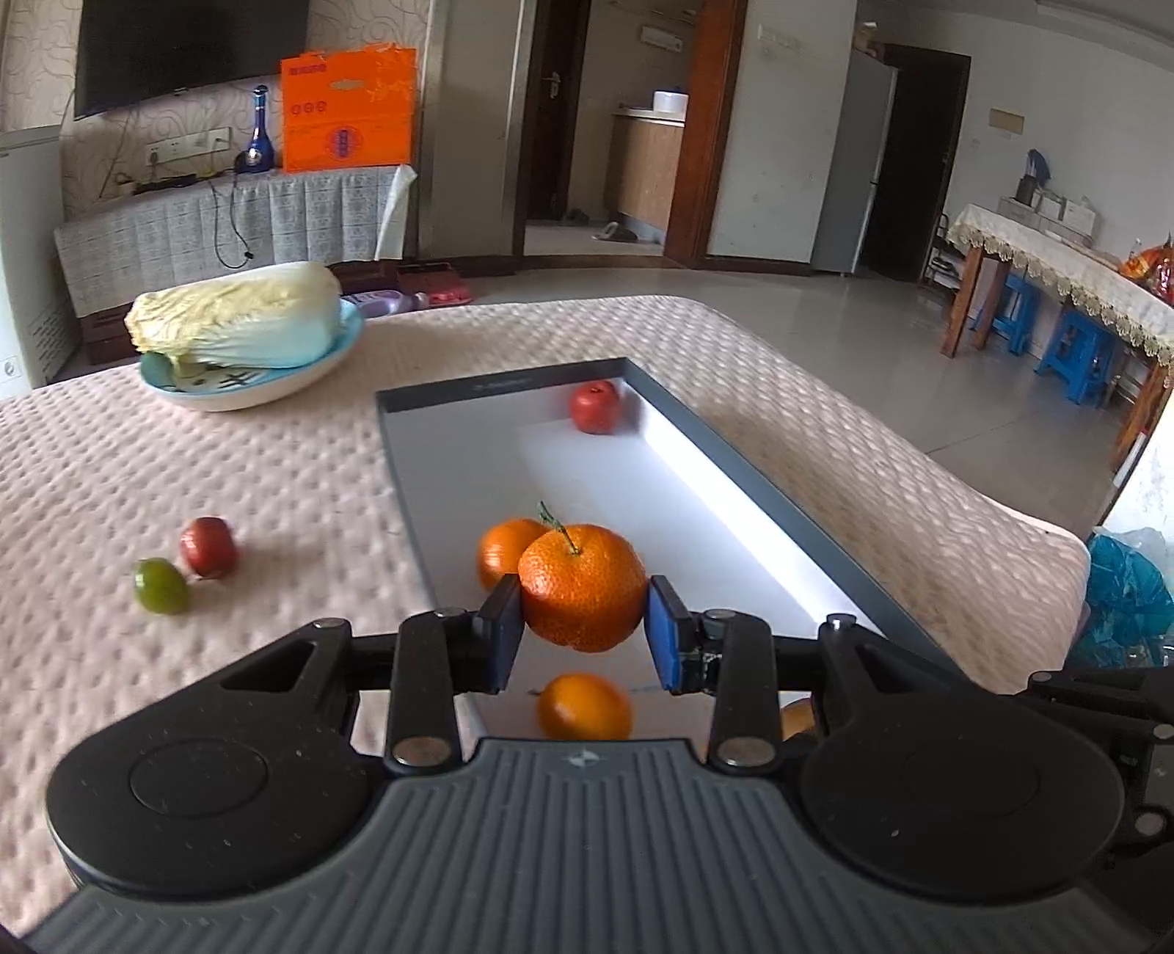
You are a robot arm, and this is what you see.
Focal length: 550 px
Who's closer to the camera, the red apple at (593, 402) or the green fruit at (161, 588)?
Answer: the green fruit
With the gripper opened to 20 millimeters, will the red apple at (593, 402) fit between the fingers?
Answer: no
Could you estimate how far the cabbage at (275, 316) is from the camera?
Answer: roughly 351 millimeters
